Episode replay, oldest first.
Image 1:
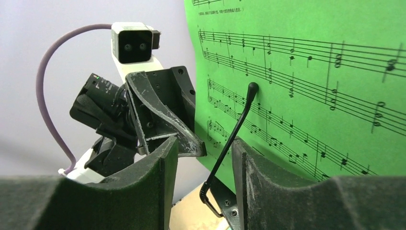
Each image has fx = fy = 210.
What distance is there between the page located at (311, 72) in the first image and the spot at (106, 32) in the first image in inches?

Approximately 23.9 inches

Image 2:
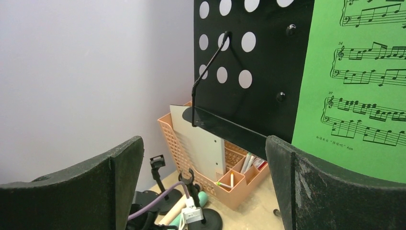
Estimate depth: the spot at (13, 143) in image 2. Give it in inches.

Approximately 23.5 inches

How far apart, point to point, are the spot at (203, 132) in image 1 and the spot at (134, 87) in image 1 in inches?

Approximately 3.6 inches

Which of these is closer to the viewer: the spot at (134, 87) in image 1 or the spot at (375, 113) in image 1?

The spot at (375, 113) in image 1

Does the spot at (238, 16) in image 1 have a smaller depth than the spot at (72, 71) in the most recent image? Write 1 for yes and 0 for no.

1

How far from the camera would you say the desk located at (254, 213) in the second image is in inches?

Approximately 26.0 inches

